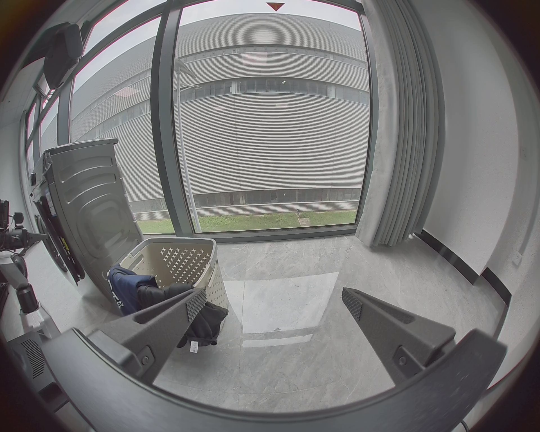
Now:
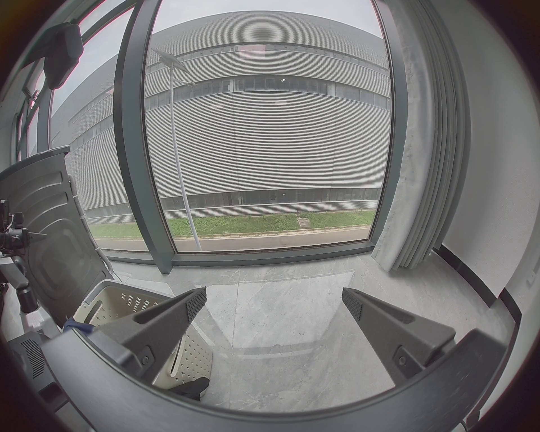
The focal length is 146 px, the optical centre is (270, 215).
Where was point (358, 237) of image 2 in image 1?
[345, 221]
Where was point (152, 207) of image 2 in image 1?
[178, 193]
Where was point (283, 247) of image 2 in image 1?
[282, 228]
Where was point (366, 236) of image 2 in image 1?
[353, 221]
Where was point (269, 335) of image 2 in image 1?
[272, 287]
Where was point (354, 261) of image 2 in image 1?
[341, 240]
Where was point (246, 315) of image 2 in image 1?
[254, 274]
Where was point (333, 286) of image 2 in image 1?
[322, 256]
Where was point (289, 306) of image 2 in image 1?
[287, 268]
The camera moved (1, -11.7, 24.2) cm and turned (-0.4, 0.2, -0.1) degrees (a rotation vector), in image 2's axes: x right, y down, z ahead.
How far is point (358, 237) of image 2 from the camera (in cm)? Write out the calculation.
Match in image 1: (345, 221)
Lens distortion: too large to triangulate
Depth ≈ 99.5 cm
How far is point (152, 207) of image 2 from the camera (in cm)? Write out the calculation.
Match in image 1: (178, 193)
Lens distortion: too large to triangulate
Depth ≈ 68.8 cm
